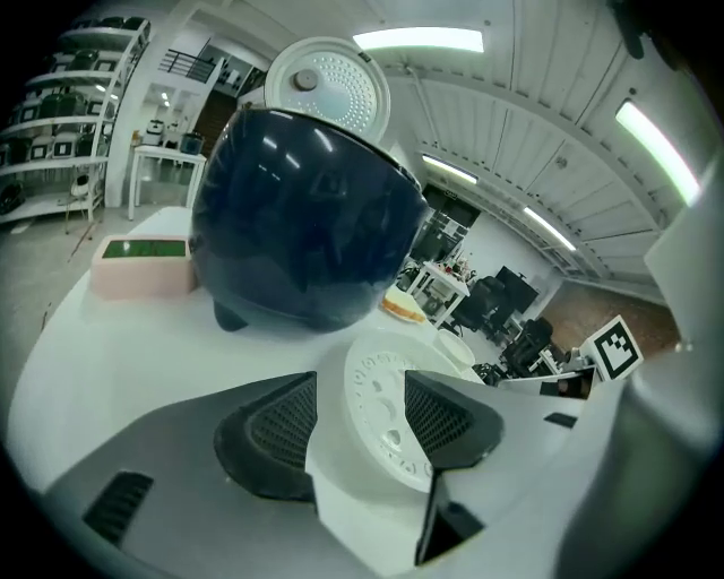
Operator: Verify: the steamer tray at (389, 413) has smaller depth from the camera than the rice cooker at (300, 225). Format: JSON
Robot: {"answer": false}
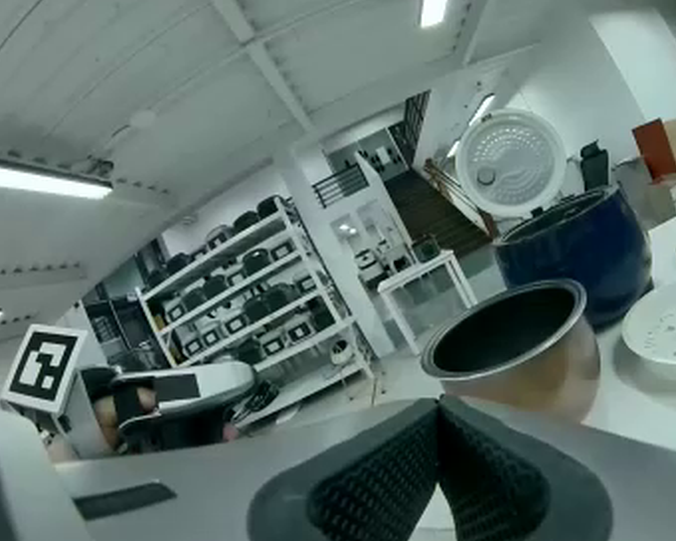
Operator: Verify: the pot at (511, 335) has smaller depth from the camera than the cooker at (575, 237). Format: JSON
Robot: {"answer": false}
